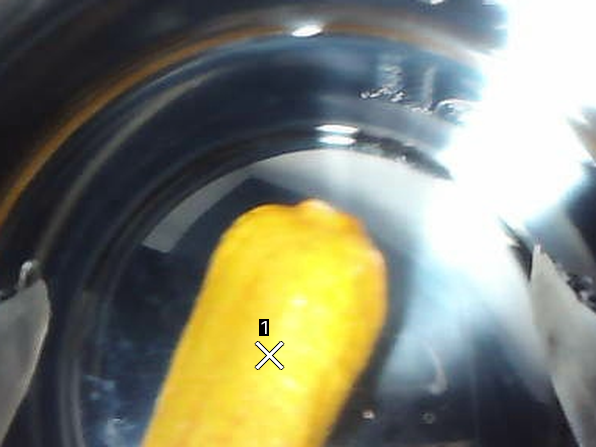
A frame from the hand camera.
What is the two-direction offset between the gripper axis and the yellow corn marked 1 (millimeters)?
Left by 5 mm and down by 18 mm.
